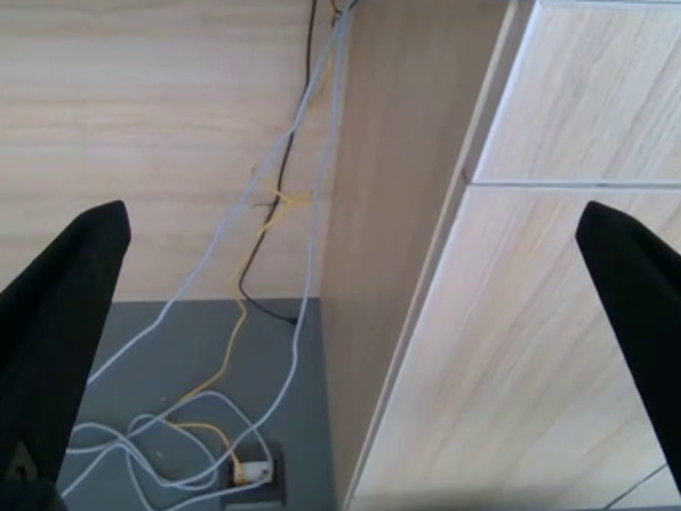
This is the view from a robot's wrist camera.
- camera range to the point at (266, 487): 107.0 centimetres.
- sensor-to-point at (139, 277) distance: 122.0 centimetres.
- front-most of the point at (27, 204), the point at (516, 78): The point at (516, 78).
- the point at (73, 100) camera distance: 89.7 centimetres.
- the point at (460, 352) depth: 57.0 centimetres.
